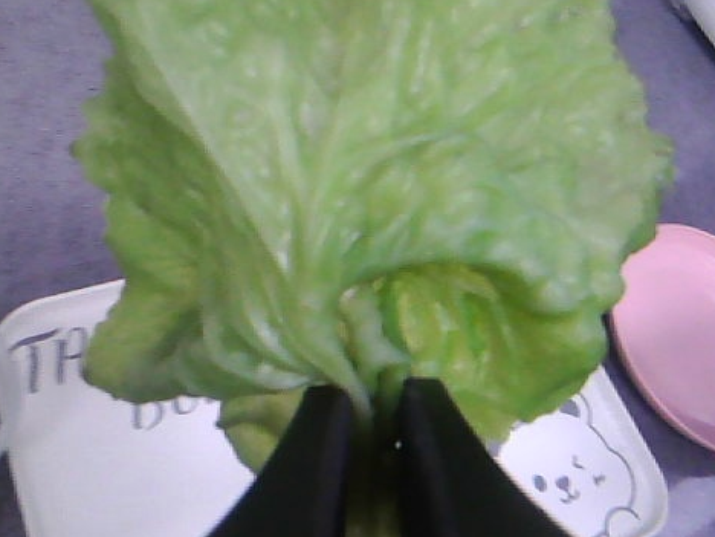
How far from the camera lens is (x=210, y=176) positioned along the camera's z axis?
0.338 feet

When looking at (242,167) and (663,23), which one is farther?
(663,23)

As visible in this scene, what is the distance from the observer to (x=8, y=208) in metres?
0.439

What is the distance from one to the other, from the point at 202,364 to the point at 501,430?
0.050m

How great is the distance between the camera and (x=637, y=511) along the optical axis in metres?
0.504

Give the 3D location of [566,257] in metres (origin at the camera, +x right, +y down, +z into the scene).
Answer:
(0.031, -0.002, 0.112)

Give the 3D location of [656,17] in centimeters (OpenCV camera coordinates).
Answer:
(32.3, -27.1, 80.6)

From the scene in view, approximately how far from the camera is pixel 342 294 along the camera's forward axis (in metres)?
0.108

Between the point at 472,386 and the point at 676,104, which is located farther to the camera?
the point at 676,104

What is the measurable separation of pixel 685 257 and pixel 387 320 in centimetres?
57.7

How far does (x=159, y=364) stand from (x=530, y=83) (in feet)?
0.241

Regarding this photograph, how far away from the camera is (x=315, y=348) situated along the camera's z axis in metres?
0.103

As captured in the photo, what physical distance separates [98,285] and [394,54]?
14.07 inches

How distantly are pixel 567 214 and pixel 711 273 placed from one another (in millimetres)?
582

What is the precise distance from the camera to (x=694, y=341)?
1.964 feet

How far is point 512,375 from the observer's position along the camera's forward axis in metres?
0.121

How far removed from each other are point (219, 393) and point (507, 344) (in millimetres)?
45

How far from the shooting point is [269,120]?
10.2 centimetres

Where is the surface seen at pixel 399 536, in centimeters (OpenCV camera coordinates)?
(0.6, 3.8, 10.8)

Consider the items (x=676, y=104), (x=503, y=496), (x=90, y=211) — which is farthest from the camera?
(x=676, y=104)

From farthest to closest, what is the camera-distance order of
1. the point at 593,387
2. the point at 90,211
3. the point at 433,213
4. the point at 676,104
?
the point at 676,104 > the point at 593,387 > the point at 90,211 > the point at 433,213

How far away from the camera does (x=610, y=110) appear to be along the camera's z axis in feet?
0.385
